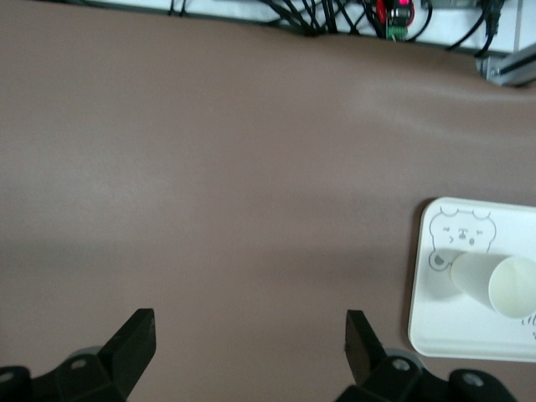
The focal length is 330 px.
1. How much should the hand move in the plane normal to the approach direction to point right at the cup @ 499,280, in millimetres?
Right by 277 millimetres, then down by 45 millimetres
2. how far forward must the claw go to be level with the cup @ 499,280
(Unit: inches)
8.2 inches
